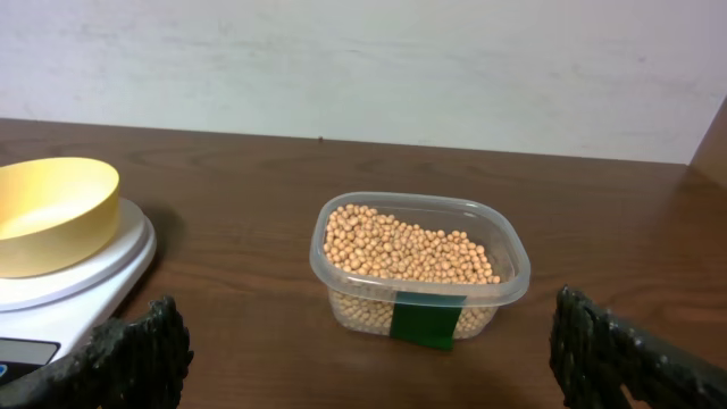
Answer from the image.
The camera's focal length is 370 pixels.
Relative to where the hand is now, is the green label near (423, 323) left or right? right
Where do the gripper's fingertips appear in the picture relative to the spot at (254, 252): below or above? Below.
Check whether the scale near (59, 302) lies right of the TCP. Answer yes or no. No.
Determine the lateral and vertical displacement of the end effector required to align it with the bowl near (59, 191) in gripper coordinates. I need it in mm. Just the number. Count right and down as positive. (-267, 54)
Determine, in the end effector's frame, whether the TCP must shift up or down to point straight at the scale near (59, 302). down
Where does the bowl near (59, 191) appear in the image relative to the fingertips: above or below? Above.
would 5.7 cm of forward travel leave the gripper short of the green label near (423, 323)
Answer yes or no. Yes.
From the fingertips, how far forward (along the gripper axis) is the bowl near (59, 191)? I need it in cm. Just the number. 22.3
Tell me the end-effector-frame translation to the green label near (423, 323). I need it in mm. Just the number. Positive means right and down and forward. (45, 118, 134)
